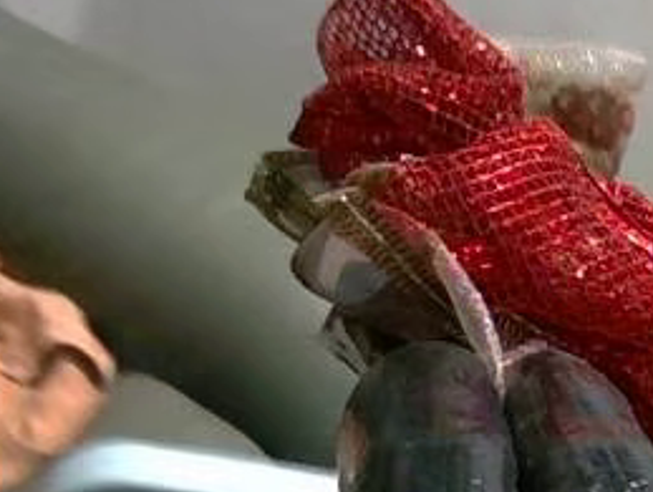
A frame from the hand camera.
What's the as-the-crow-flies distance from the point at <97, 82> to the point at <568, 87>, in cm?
84.2 cm
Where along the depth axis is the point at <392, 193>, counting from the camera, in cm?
10.7 cm
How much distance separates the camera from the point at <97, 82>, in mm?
935 mm
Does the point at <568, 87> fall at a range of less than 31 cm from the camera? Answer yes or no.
yes
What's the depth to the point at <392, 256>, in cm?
10.7 cm
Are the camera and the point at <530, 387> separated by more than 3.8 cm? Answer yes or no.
yes
